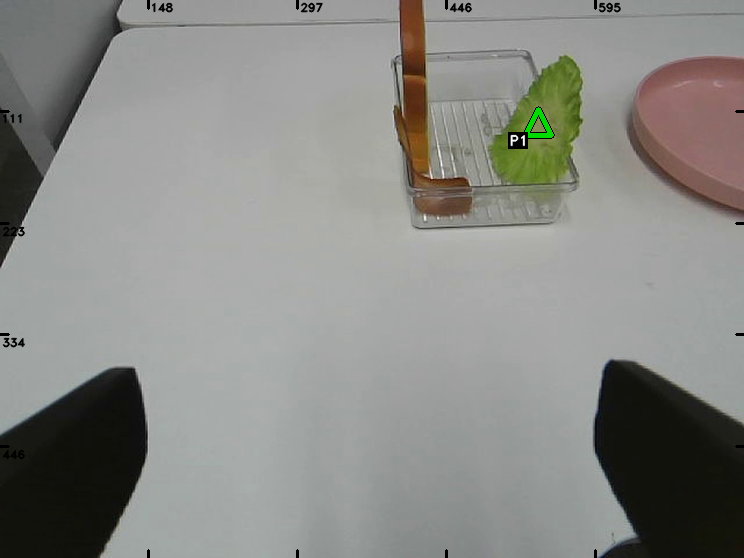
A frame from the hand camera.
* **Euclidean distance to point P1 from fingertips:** 44.3 cm
